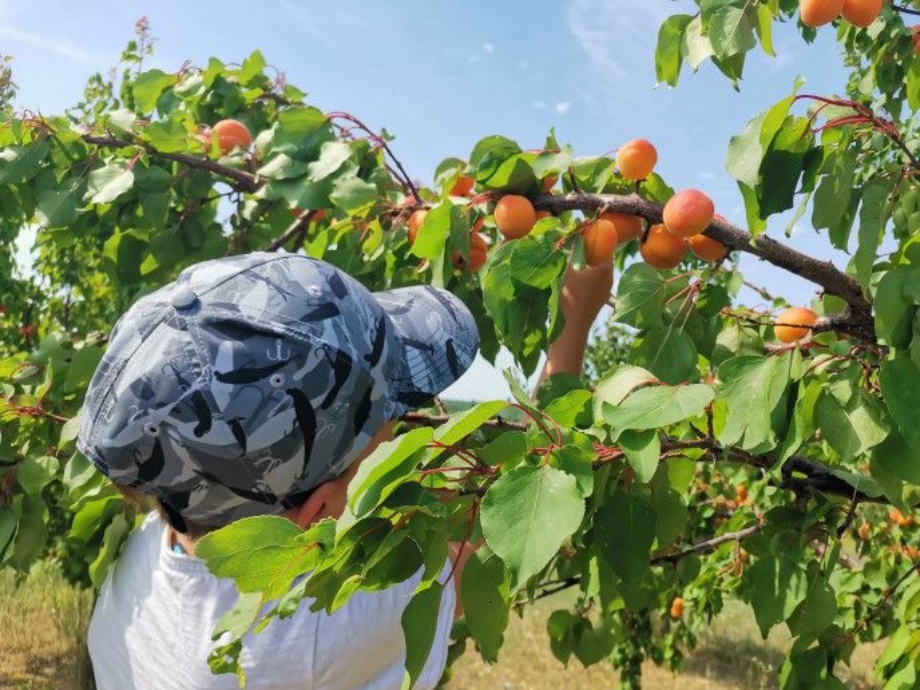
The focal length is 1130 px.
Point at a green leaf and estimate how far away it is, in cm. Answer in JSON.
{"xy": [264, 552], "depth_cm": 52.3}
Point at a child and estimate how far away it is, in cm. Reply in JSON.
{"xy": [244, 451], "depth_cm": 68.4}
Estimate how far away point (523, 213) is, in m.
0.786
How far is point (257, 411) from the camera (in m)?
0.678
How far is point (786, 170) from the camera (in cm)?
63.8
